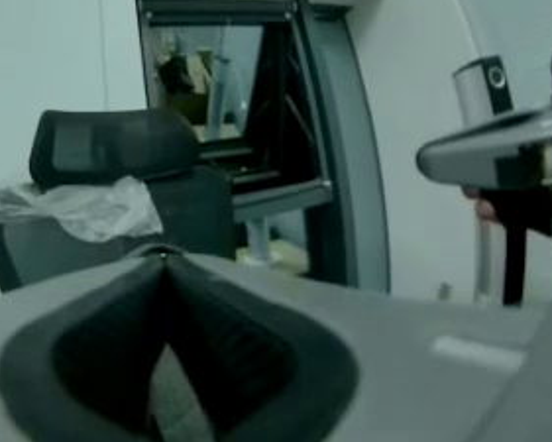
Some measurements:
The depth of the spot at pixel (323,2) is 5 feet.
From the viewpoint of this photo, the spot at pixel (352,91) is 5 feet away.
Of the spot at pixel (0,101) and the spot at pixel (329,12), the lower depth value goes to the spot at pixel (0,101).
